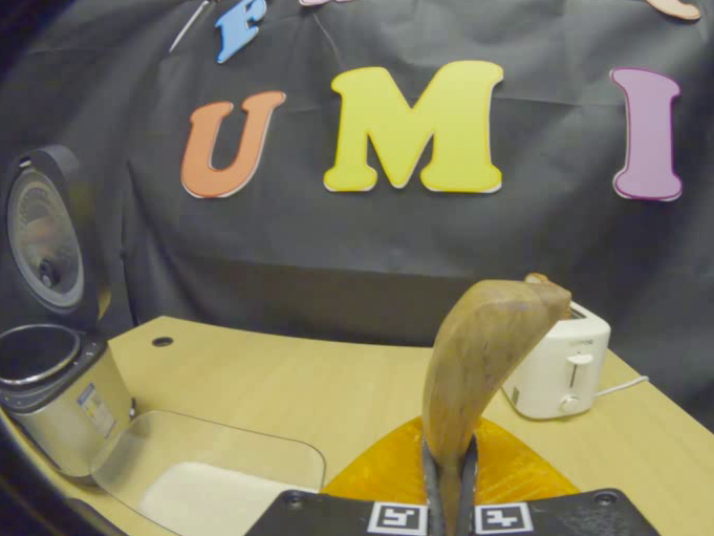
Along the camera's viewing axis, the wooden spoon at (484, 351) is 83mm out.
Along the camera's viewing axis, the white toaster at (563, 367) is 350mm out.
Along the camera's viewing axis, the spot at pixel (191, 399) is 481mm out.
